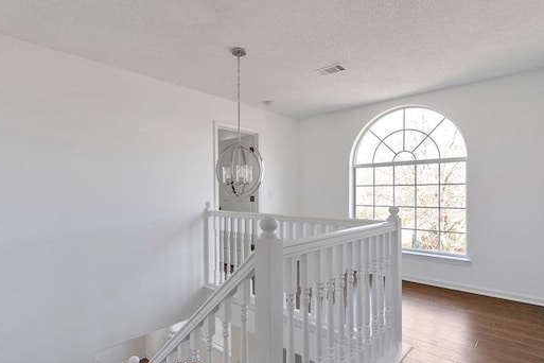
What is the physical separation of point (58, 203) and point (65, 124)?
0.76 m

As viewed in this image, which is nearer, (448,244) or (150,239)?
(150,239)

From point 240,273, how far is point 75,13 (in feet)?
7.77

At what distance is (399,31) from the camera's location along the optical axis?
2.73 m

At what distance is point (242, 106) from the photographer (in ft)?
16.0

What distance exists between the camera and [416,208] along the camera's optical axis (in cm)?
464

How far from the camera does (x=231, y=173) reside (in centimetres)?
300

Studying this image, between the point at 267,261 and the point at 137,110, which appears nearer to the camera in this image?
the point at 267,261

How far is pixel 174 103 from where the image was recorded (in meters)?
3.96

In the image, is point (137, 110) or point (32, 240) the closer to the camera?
point (32, 240)

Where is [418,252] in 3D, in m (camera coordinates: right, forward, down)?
(2.05, 4.51, 1.00)

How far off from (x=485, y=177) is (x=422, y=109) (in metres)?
1.24

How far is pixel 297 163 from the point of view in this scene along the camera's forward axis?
19.2 ft

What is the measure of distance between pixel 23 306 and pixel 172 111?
2.53m

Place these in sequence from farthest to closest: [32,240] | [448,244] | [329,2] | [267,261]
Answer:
[448,244]
[32,240]
[329,2]
[267,261]

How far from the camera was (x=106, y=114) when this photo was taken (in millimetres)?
3302

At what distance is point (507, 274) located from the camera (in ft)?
12.5

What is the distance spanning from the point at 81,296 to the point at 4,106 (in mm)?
1872

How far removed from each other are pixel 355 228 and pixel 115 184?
260 centimetres

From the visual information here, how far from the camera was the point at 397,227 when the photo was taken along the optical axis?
2.49 m

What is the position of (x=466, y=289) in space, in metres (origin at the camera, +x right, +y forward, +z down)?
(2.45, 4.07, 1.37)

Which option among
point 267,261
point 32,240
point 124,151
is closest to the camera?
point 267,261

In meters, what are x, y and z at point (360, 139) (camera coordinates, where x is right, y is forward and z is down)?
(1.41, 5.18, -0.67)
